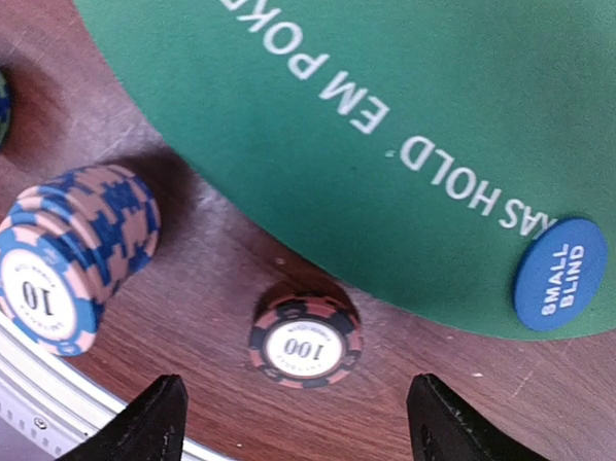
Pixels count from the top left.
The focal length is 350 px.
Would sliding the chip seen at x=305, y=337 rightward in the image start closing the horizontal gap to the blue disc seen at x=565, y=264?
yes

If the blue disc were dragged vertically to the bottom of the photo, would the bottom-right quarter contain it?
yes

